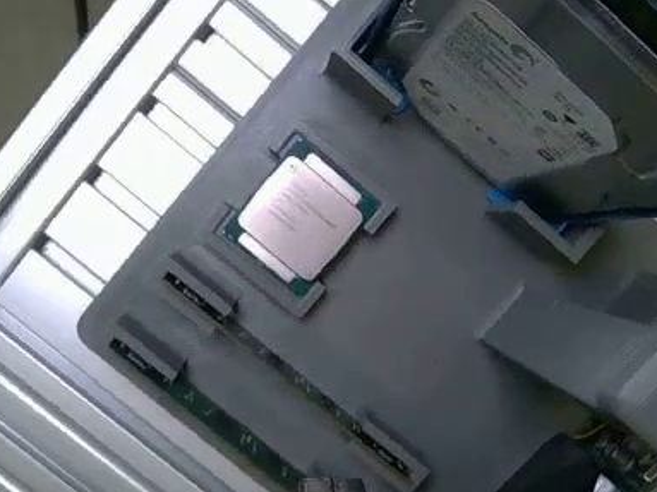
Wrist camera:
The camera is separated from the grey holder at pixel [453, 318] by thirty-one centimetres.
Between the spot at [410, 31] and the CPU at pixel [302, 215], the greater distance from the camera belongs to the CPU at pixel [302, 215].
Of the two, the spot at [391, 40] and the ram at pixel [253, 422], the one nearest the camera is the spot at [391, 40].
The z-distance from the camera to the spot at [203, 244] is thirty centimetres.
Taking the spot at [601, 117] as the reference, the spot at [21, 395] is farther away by eleven centimetres.
